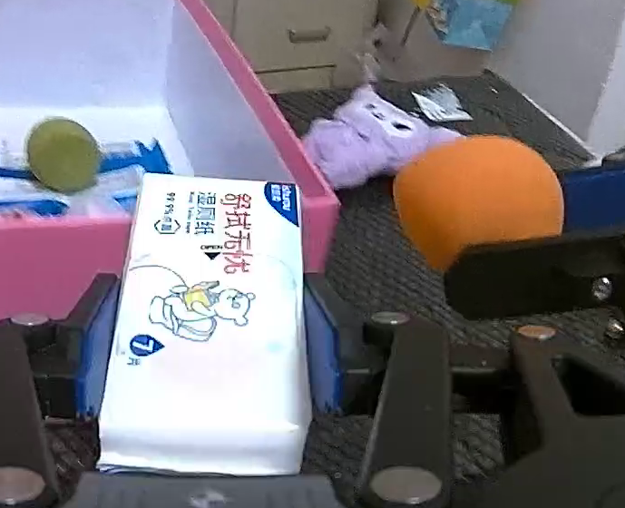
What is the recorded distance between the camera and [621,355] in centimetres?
36.3

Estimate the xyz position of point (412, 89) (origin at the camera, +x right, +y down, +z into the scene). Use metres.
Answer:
(0.090, -0.142, 0.582)

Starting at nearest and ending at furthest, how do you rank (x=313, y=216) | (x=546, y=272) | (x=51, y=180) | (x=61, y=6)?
(x=546, y=272)
(x=313, y=216)
(x=51, y=180)
(x=61, y=6)

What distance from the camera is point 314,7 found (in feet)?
4.437

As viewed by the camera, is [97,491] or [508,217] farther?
[508,217]

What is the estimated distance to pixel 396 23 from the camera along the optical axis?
4.572ft

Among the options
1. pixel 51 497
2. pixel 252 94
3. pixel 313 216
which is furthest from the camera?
pixel 252 94

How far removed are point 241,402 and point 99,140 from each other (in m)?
0.360

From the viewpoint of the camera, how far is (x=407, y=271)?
1.312 ft

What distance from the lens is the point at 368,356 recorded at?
0.390ft

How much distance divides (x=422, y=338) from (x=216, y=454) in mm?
45

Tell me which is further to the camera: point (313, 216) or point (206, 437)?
point (313, 216)

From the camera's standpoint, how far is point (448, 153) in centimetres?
17.6

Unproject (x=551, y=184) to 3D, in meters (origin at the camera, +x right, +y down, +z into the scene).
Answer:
(0.064, -0.016, 0.172)

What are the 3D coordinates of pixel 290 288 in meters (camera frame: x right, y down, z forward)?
(-0.005, 0.008, 0.150)

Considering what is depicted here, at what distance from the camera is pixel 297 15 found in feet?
4.414

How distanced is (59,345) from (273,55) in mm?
1336

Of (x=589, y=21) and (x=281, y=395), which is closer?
(x=281, y=395)

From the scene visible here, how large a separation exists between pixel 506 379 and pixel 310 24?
4.487 feet

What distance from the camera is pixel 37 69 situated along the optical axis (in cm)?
44.1

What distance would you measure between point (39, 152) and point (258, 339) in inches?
10.38

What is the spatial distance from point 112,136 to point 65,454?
26.1cm

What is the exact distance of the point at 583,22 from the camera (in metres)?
0.924
